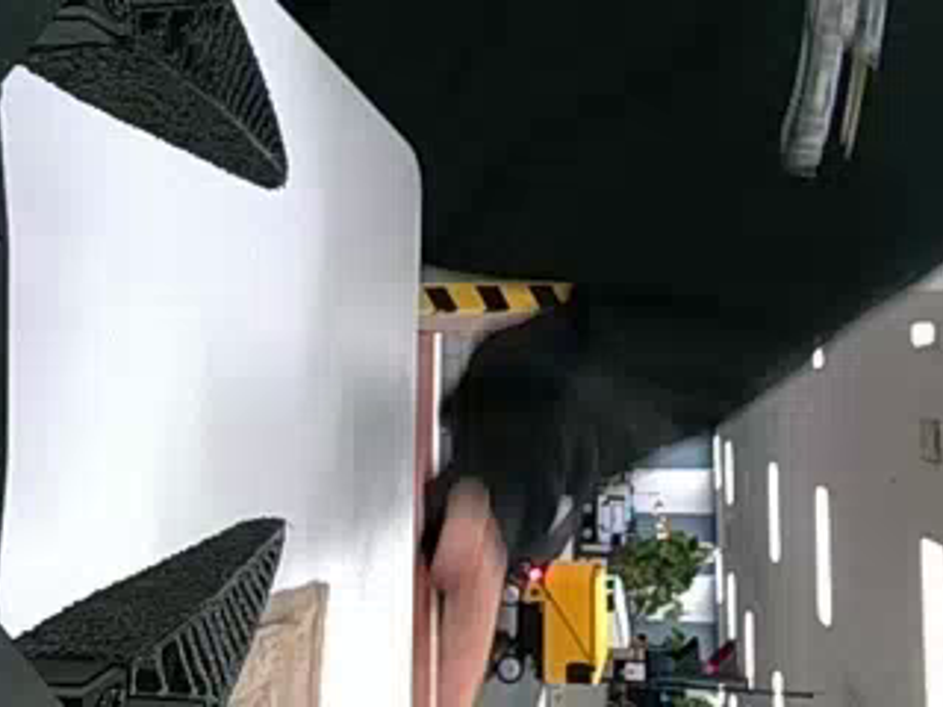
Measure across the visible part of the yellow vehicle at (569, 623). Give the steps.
Physical size ≈ 61.0 cm
Opposite edges: (521, 620), (609, 627)
Size in the image = √((609 - 521)² + (627 - 620)²) = 88 px
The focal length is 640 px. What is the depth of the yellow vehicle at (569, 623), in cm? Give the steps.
Depth = focal length · physical size / size in the image = 640 · 61.0 / 88 = 443.6 cm
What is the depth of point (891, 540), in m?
4.461
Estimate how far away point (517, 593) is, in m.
4.290
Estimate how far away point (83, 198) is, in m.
0.265
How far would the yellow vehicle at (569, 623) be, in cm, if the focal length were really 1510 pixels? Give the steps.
Depth = focal length · physical size / size in the image = 1510 · 61.0 / 88 = 1046.7 cm
